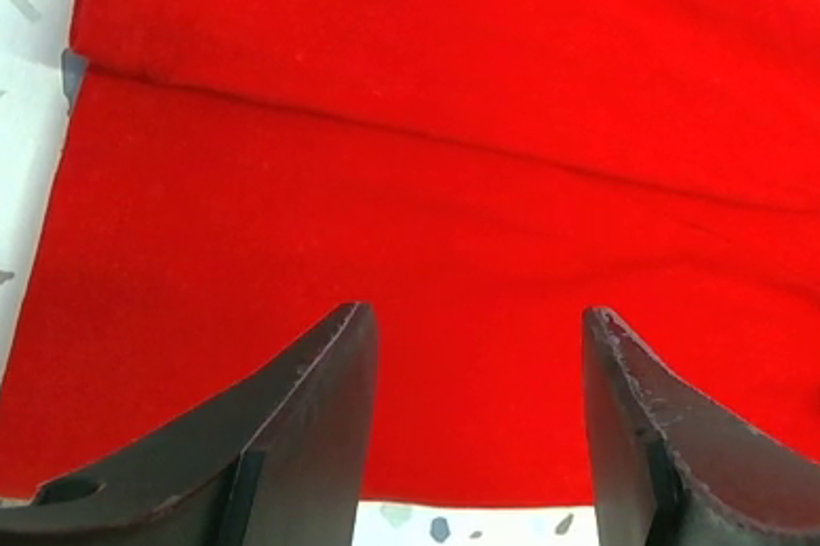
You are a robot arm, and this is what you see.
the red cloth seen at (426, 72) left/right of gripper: left
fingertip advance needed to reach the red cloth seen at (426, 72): 0.128 m
